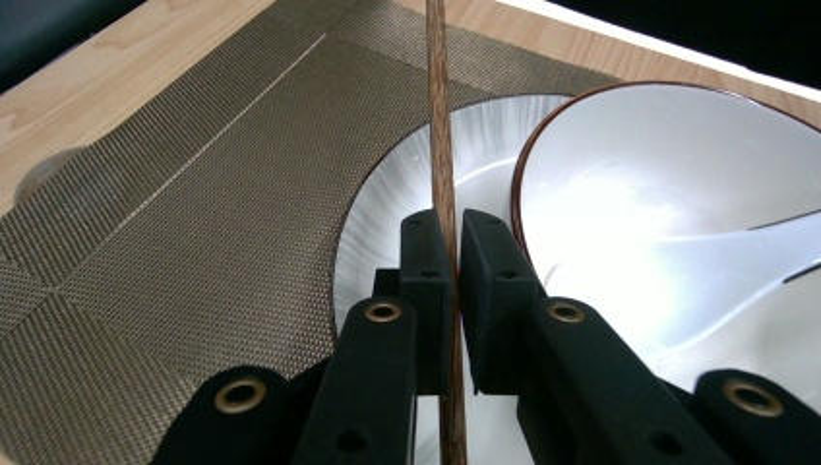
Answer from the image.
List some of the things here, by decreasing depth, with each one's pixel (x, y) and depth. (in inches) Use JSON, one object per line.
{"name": "white plate", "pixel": [488, 136], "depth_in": 7.6}
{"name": "brown woven placemat", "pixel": [196, 239], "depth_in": 7.5}
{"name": "white plate", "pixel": [616, 175], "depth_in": 6.1}
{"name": "white spoon", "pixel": [659, 295], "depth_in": 5.5}

